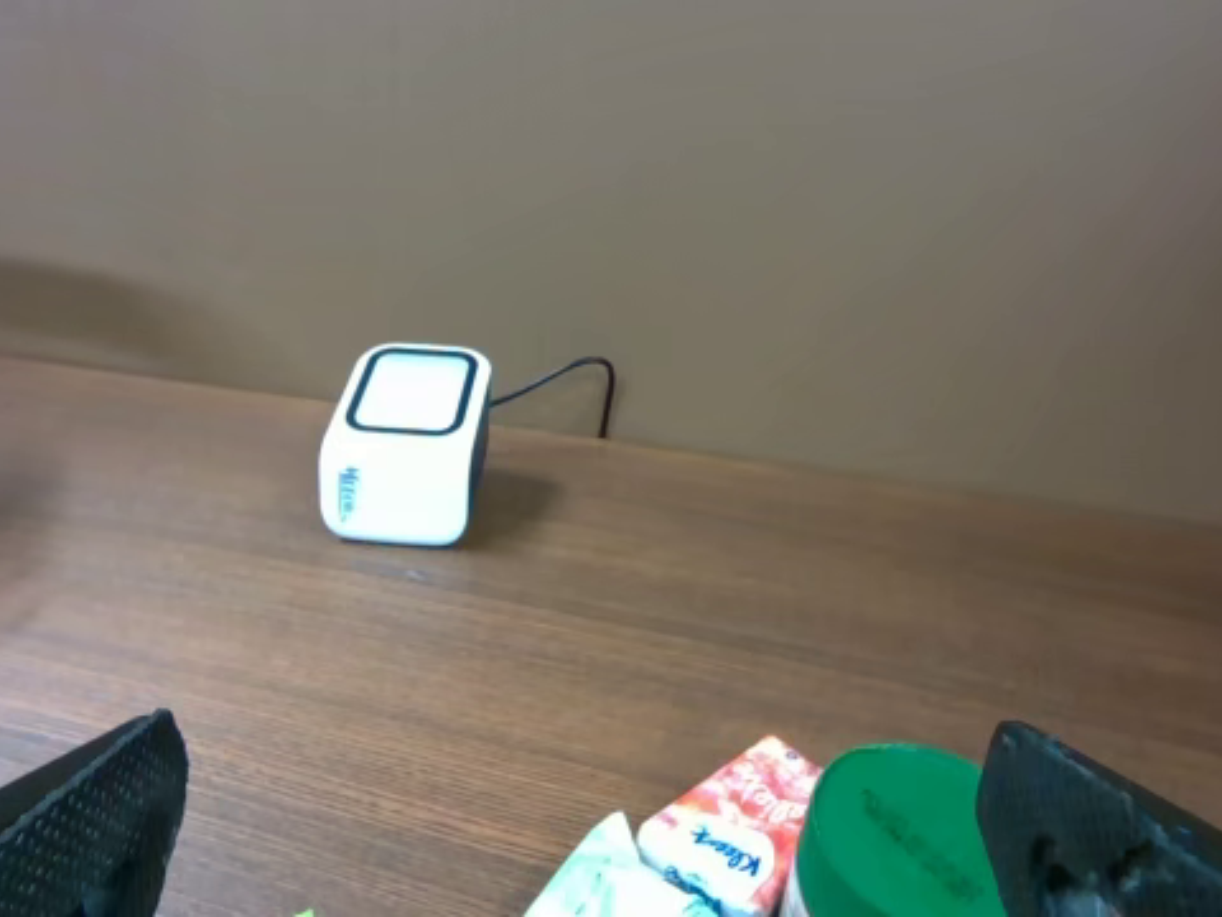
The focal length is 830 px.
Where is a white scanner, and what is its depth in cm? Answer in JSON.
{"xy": [406, 436], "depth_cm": 47.9}
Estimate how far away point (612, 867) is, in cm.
25.9
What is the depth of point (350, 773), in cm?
33.2
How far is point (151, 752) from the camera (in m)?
0.09
